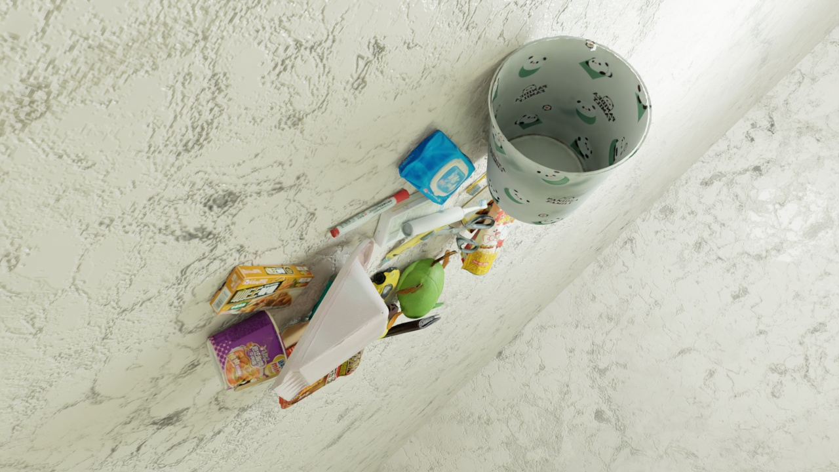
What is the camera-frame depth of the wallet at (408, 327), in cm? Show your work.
Edges: (386, 332), (440, 318)
Actual span across the line of sight: about 12.2 cm
Span in pixels = sqrt((440 - 386)^2 + (332 - 318)^2) = 56 px
Focal length: about 600 px
Depth = focal length * actual span / span in pixels = 600 * 12.2 / 56 = 130.7 cm
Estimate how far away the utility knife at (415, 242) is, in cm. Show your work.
Edges: (380, 264), (446, 225)
Actual span across the line of sight: about 14.4 cm
Span in pixels = sqrt((446 - 380)^2 + (264 - 225)^2) = 77 px
Depth = focal length * actual span / span in pixels = 600 * 14.4 / 77 = 112.2 cm
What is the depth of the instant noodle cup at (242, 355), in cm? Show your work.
Edges: (216, 366), (282, 338)
Actual span across the line of sight: about 11.0 cm
Span in pixels = sqrt((282 - 216)^2 + (366 - 338)^2) = 72 px
Depth = focal length * actual span / span in pixels = 600 * 11.0 / 72 = 91.7 cm
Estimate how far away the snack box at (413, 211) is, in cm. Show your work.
Edges: (380, 247), (447, 206)
Actual span across the line of sight: about 13.6 cm
Span in pixels = sqrt((447 - 380)^2 + (247 - 206)^2) = 79 px
Depth = focal length * actual span / span in pixels = 600 * 13.6 / 79 = 103.3 cm
